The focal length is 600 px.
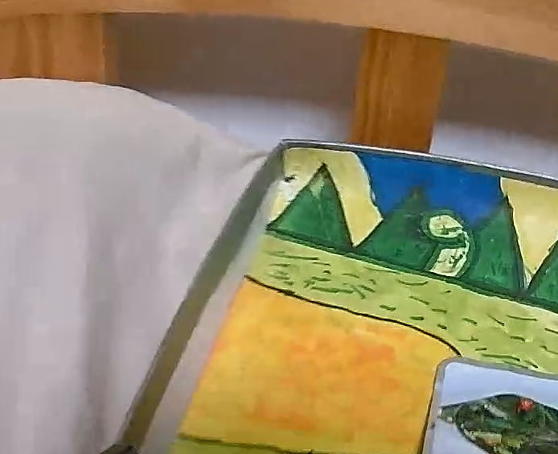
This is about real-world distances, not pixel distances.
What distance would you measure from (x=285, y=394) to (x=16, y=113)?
198 millimetres

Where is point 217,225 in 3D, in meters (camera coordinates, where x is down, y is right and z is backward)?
(-0.001, -0.030, -0.295)

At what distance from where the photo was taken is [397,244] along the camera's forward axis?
29.4 centimetres

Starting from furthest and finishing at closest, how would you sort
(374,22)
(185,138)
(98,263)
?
(185,138), (374,22), (98,263)

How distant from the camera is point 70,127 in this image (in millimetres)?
290

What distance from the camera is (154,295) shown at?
0.269 metres

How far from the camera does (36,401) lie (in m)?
0.229

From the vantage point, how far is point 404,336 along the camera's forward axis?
26.0cm

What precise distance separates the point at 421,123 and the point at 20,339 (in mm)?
228

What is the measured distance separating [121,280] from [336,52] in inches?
6.41

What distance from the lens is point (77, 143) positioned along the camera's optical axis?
288 mm

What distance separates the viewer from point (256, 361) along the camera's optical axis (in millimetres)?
256

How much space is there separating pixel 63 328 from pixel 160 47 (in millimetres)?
168

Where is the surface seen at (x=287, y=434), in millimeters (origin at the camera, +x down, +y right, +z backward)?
(83, 3, -230)

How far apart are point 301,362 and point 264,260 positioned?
6.1cm

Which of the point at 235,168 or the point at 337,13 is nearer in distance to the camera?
the point at 337,13

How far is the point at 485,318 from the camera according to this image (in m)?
0.262

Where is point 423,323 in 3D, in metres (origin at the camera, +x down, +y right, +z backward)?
(0.043, 0.065, -0.264)

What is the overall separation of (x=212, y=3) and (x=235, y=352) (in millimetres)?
176

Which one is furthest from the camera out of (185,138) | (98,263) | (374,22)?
(185,138)

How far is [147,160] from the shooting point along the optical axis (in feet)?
0.979

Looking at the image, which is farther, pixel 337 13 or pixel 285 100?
pixel 285 100

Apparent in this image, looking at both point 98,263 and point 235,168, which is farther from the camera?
point 235,168
